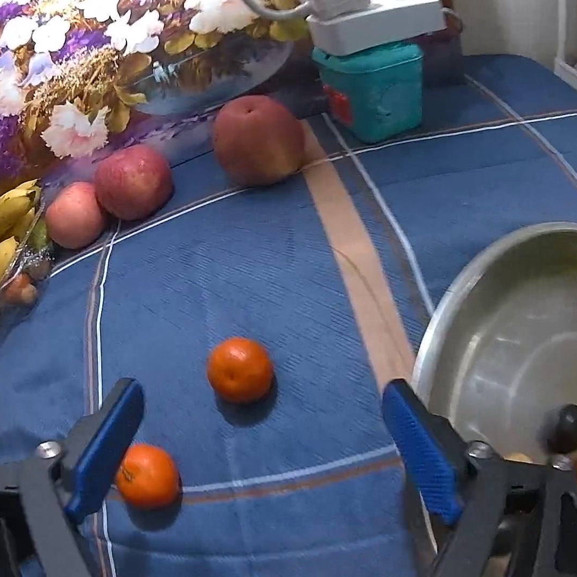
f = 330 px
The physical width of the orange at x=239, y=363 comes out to 3.6 centimeters.
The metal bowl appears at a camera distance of 15.3 centimeters.
